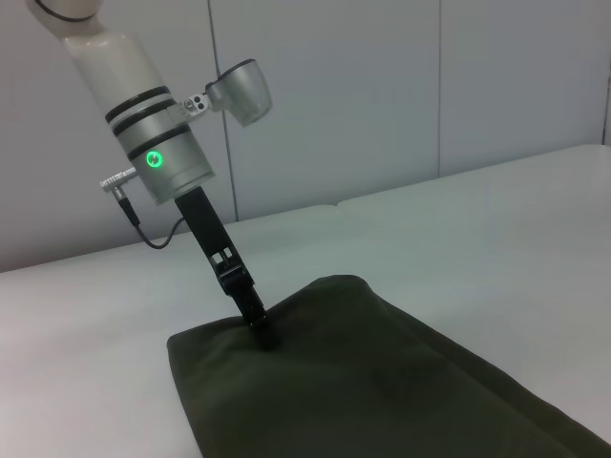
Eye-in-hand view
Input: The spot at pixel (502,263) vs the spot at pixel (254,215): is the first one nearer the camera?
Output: yes
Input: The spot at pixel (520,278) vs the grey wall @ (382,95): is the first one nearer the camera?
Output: yes
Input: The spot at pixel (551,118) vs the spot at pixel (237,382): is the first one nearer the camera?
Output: no
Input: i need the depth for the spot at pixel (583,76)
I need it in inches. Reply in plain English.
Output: Maybe 43.7in.
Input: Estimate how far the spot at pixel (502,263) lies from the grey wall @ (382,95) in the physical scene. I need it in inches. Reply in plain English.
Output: About 15.7in, straight-line.
